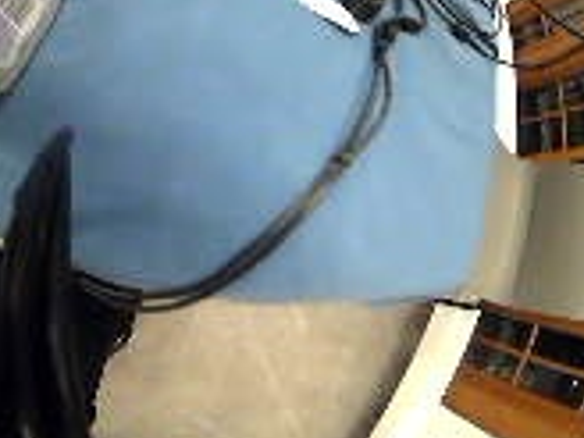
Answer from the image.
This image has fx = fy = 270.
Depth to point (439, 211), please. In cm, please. 22.7 centimetres
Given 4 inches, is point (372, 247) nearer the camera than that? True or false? false
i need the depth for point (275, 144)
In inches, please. 6.9 inches
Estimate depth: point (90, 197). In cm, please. 13.7 centimetres
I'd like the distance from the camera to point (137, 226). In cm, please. 14.9 centimetres
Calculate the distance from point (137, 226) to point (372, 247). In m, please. 0.161 metres
